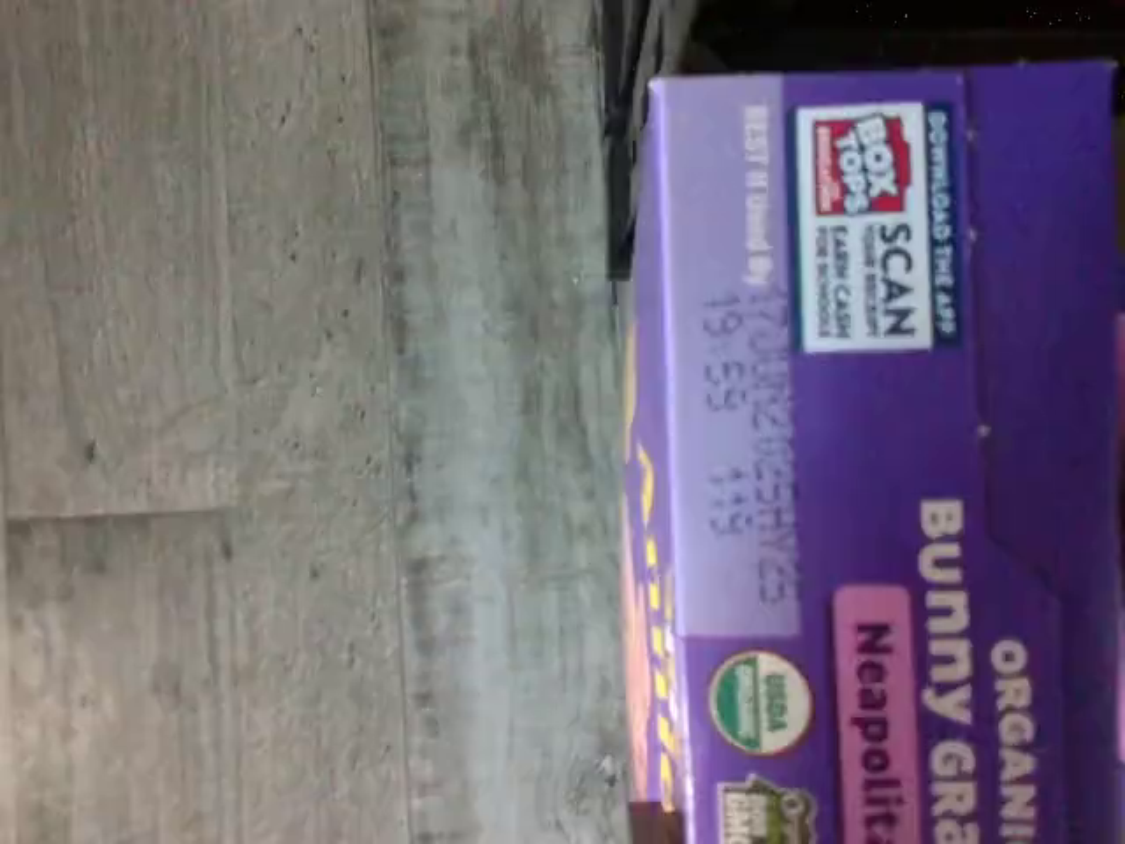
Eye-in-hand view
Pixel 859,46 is 5.1 inches above the floor.
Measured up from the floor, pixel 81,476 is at 0.0 inches.
